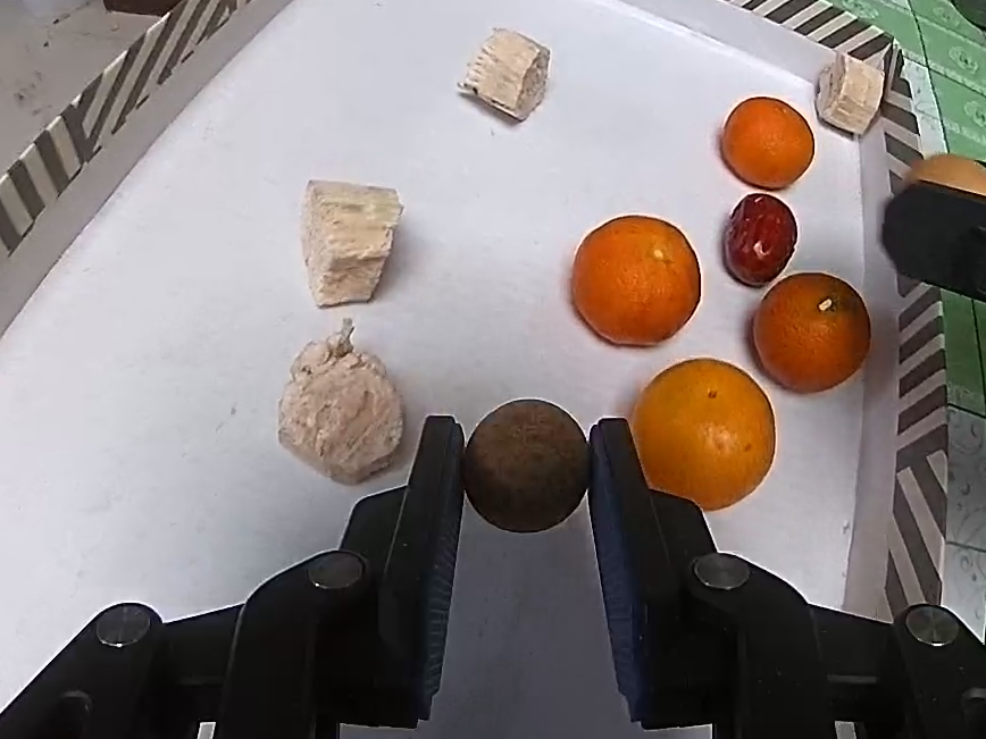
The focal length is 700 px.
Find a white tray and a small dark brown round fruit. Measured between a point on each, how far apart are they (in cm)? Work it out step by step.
White tray: pixel (53, 437), depth ≈ 13.1 cm
Small dark brown round fruit: pixel (527, 453), depth ≈ 11.2 cm
Offset in the image plane ≈ 10.9 cm
Depth offset = 13.1 - 11.2 = 1.9 cm
Distance = √(offset in the image plane² + depth offset²) = √(10.9² + 1.9²) = 11.1 cm
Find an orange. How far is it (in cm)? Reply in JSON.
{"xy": [703, 427], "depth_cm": 13.8}
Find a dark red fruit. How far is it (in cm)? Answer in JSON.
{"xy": [760, 227], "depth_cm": 19.0}
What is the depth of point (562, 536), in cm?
14.5
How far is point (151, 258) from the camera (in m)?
0.16
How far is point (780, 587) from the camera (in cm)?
7.4
